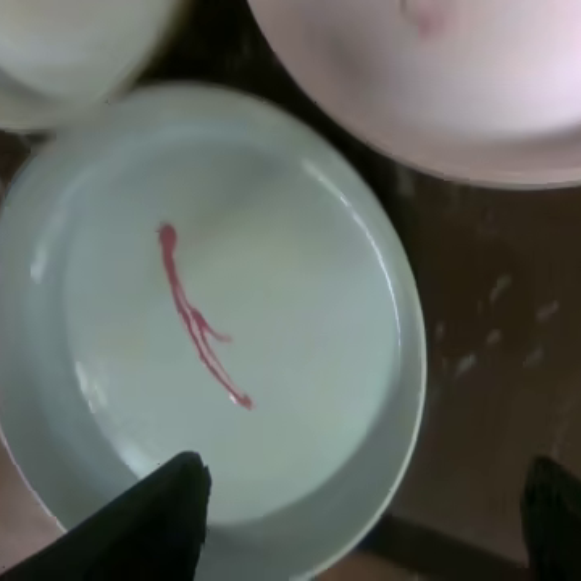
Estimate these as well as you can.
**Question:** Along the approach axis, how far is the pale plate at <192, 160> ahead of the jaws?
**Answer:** About 13.1 cm along the axis.

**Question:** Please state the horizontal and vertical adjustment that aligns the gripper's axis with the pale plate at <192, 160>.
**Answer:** 6.6 cm to the left and 3.3 cm up should do it.

